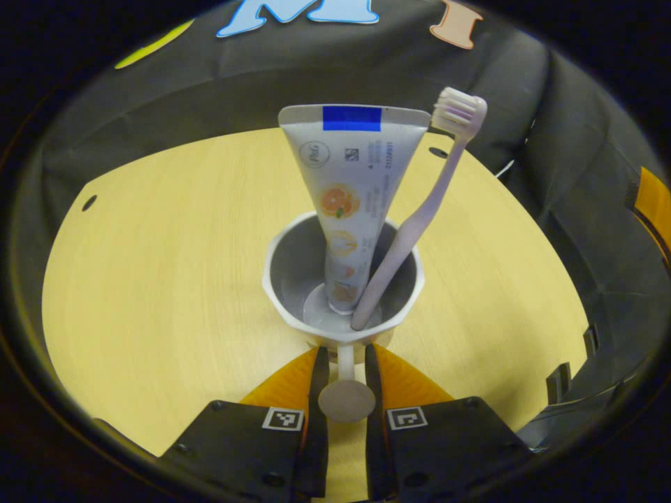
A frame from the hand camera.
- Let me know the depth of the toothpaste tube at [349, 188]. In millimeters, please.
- 76 millimeters
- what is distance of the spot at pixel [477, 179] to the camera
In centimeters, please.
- 40.1 centimeters
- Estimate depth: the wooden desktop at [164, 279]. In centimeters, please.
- 21.5 centimeters
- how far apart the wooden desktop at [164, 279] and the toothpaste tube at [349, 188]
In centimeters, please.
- 26.5 centimeters
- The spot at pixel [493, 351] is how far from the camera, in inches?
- 7.7 inches
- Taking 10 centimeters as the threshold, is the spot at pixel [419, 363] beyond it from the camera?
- yes
